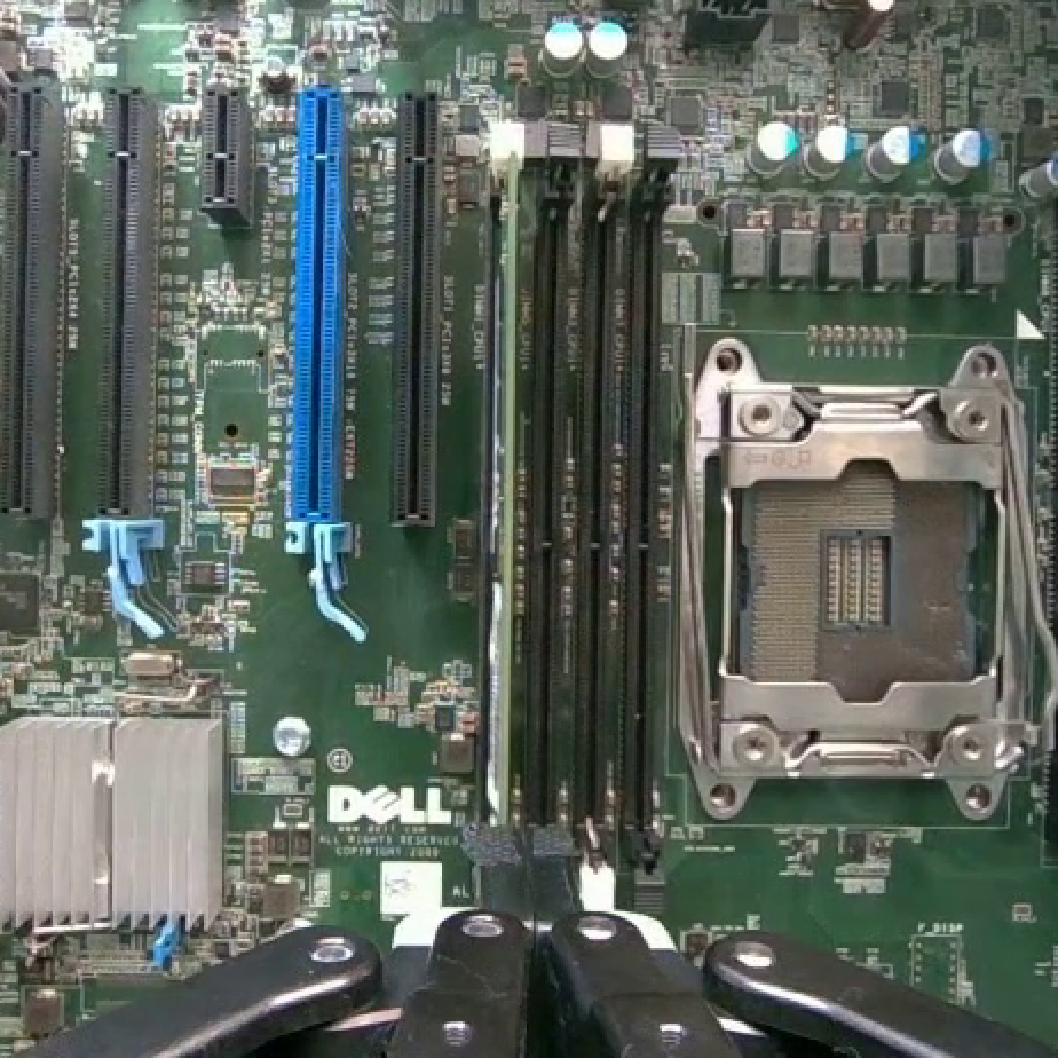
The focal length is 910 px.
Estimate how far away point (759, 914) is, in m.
0.20
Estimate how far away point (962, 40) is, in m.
0.20
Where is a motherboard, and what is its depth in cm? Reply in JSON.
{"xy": [362, 738], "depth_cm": 19.5}
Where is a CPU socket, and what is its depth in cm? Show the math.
Location: (864, 578)
Edge pixels: (864, 385), (864, 777)
Size in pixels = 777 − 385 = 392 px
True size ≈ 8.4 cm
Distance from the camera = focal length × true size / size in pixels = 910 × 8.4 / 392 = 19.5 cm
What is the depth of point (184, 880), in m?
0.19
